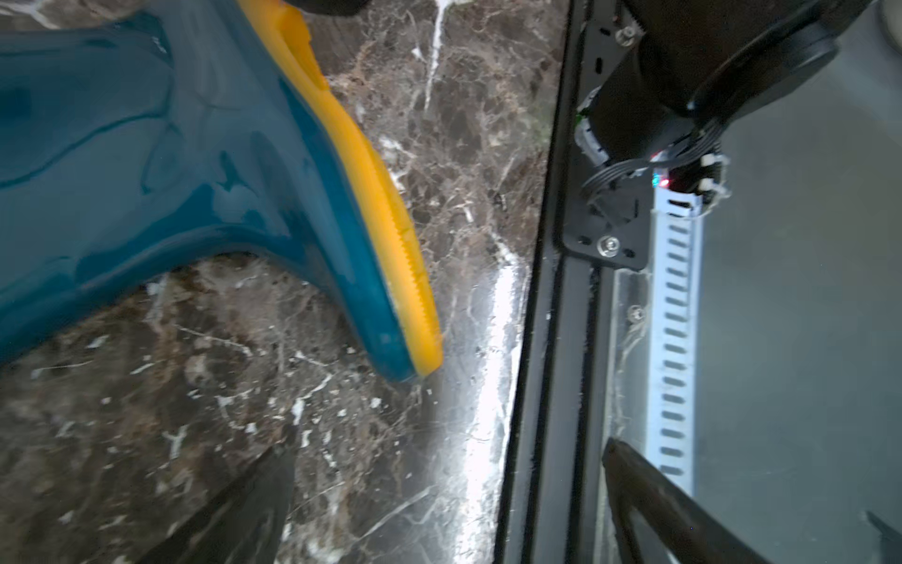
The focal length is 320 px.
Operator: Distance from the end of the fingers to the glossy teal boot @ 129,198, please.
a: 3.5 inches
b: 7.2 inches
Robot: b
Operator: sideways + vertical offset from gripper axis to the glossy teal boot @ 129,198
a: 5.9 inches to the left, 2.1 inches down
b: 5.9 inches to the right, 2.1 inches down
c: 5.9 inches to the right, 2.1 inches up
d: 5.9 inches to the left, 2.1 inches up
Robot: d
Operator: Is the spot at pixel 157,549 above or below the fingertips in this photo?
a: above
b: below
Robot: b
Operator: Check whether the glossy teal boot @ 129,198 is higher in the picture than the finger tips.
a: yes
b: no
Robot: a
